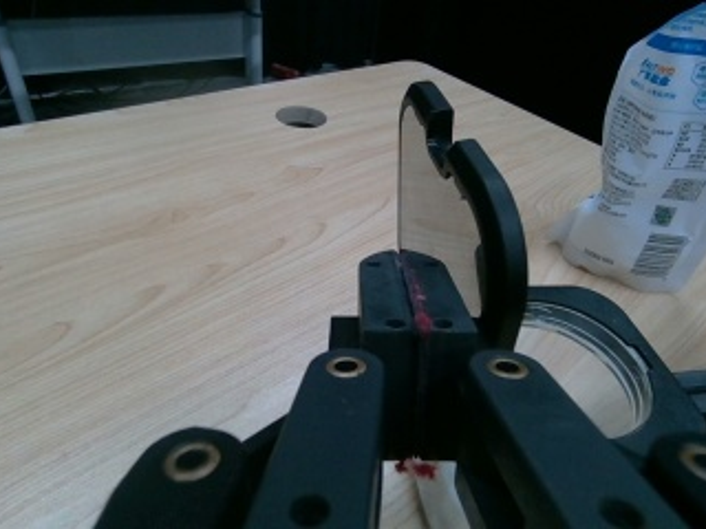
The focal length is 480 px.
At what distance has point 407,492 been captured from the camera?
202mm

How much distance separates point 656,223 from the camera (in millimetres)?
294

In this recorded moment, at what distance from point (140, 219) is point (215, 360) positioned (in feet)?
0.426

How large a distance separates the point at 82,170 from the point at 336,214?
0.189 metres

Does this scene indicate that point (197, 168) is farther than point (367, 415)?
Yes

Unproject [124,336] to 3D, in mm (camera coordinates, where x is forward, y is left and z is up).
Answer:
(244, 117, -37)

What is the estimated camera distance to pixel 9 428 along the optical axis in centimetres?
20.0

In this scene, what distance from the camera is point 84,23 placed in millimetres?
1331

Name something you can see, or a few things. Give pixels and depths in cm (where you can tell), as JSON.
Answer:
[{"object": "lid", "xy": [488, 221]}, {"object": "counter", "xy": [104, 221], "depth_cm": 31.0}]

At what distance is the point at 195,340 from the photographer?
247 millimetres

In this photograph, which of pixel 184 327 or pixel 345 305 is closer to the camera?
pixel 184 327

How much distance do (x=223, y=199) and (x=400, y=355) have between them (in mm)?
289

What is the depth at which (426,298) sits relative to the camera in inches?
3.60

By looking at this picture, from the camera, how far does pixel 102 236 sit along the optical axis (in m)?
0.297

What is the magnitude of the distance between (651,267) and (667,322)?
0.036m

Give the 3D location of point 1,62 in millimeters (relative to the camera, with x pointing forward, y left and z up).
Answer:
(1262, 938, 538)

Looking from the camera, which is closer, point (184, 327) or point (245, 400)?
point (245, 400)

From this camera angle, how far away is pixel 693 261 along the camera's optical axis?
12.14 inches
